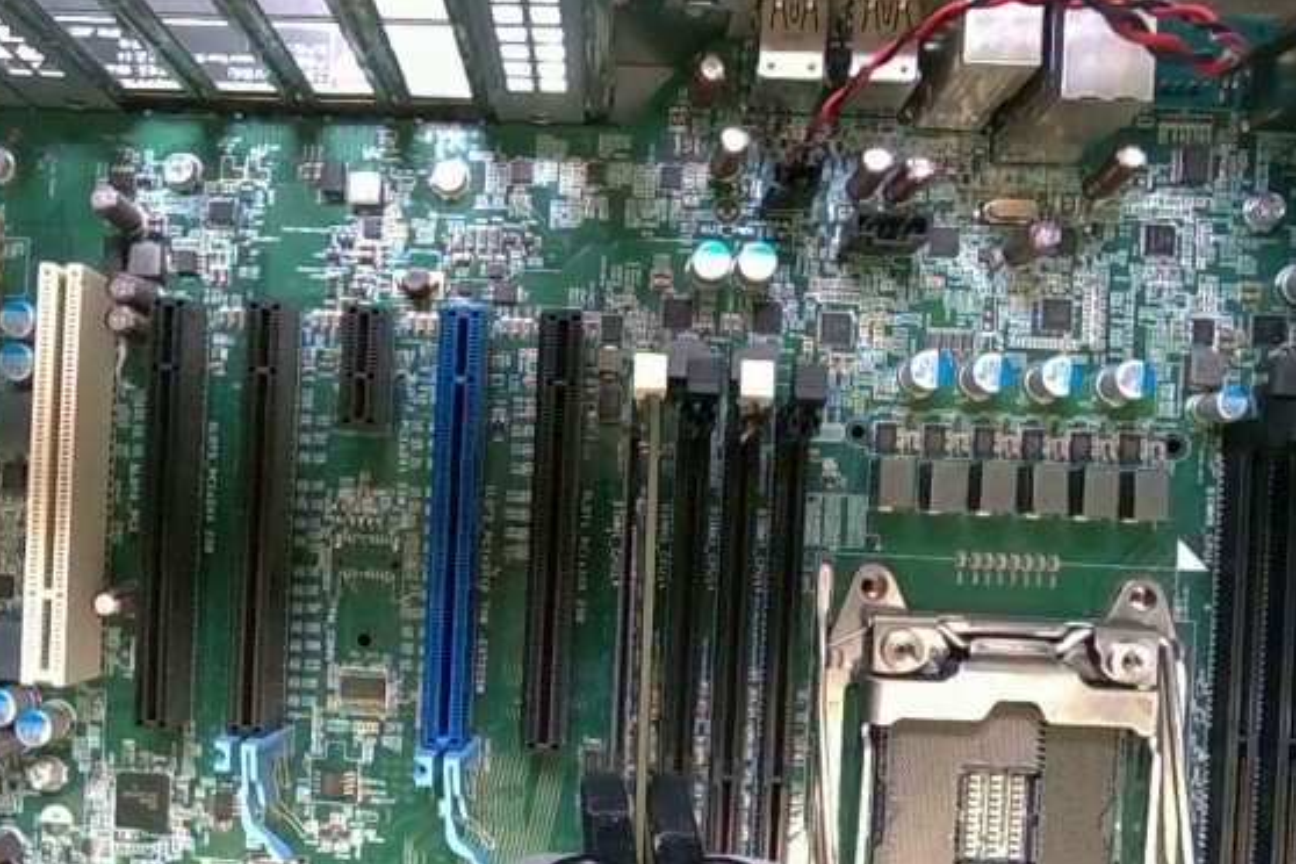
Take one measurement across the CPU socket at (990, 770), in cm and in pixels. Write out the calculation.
True span ≈ 7.6 cm
Endpoints: (816, 762), (1185, 781)
Span in pixels = sqrt((1185 - 816)^2 + (781 - 762)^2) = 369 px
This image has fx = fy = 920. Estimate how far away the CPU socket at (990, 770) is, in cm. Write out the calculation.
Depth = focal length * true span / span in pixels = 920 * 7.6 / 369 = 18.9 cm
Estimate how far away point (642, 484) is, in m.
0.191
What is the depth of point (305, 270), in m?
0.195
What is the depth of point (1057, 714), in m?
0.183
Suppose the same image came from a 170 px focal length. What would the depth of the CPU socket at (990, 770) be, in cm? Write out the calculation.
Depth = focal length * true span / span in pixels = 170 * 7.6 / 369 = 3.5 cm
